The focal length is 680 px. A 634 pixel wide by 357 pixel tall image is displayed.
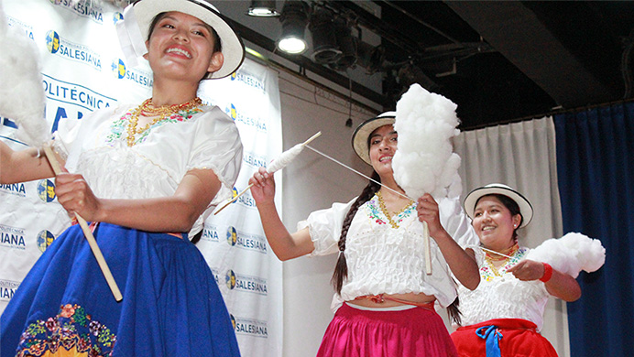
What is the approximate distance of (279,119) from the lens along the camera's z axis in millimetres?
4801

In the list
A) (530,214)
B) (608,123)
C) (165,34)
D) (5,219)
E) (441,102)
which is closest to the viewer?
(165,34)

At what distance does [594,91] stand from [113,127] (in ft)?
15.0

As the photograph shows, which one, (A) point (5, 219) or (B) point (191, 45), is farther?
(A) point (5, 219)

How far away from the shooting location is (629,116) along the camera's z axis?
5.44 metres

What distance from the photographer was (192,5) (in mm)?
1942

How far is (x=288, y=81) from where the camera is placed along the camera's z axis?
529 centimetres

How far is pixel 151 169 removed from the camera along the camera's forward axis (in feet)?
5.54

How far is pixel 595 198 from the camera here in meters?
5.45

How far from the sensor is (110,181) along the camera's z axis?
1680 mm

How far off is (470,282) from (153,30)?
1395mm

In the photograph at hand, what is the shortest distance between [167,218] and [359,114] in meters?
4.72

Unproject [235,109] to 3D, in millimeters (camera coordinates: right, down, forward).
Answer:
(-526, -449, 4402)

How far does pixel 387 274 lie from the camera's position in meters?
2.43

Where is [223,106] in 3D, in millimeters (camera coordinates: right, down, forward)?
(-595, -456, 4301)

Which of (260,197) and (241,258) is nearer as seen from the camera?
(260,197)

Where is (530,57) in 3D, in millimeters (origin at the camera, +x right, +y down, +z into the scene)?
(1504, -853, 4770)

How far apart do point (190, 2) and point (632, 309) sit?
442 cm

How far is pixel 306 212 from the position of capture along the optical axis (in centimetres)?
525

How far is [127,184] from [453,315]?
151cm

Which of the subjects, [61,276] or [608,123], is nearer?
[61,276]

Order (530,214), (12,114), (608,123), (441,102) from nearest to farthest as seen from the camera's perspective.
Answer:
1. (12,114)
2. (441,102)
3. (530,214)
4. (608,123)

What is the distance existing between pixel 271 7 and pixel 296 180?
1456 mm
